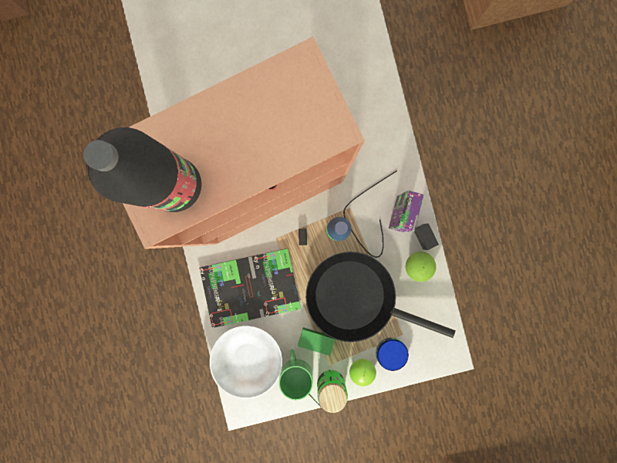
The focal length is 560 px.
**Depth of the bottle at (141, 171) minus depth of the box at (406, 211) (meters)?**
approximately -0.73 m

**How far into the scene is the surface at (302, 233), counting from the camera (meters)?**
approximately 1.51 m

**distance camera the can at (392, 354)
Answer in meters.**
approximately 1.49 m

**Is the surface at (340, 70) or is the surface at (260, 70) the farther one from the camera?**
the surface at (340, 70)

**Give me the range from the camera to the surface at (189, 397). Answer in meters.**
approximately 2.47 m

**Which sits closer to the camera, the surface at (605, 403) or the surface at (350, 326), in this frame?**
the surface at (350, 326)

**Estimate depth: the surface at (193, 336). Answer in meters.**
approximately 2.47 m

